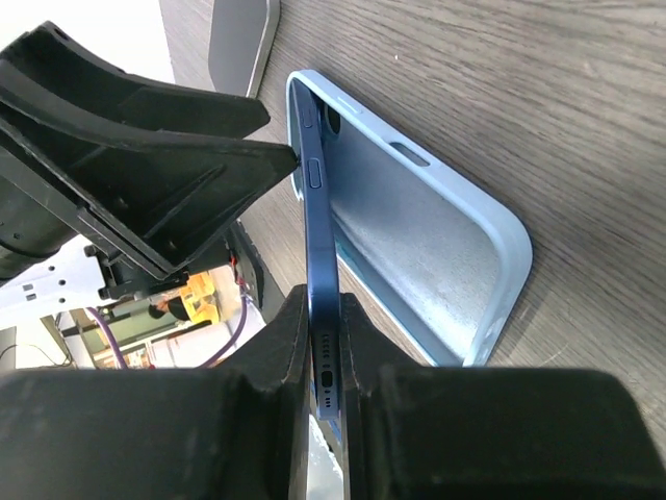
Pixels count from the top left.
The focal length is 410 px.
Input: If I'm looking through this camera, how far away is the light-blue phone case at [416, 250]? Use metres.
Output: Maybe 0.165m.
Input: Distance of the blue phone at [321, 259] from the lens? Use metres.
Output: That's 0.106m.
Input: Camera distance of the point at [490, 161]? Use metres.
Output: About 0.120m.
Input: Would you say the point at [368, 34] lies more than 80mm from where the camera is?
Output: yes
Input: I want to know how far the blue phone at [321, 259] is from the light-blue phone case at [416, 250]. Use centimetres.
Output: Looks like 7.0cm.
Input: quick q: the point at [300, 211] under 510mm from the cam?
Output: yes
